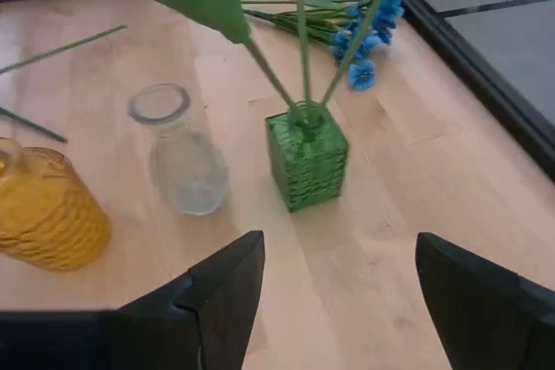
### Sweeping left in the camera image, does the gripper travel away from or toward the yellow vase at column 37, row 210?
toward

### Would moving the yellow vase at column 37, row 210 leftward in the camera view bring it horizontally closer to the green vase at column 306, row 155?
no

